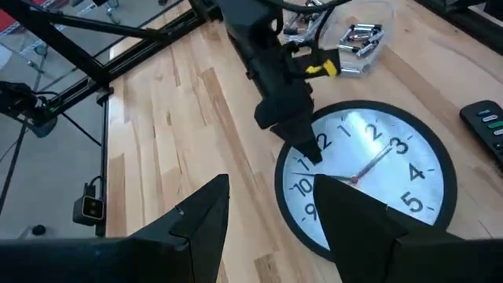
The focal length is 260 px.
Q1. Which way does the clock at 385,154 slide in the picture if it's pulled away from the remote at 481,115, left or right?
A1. left

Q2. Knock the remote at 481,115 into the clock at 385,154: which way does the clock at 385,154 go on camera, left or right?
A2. left

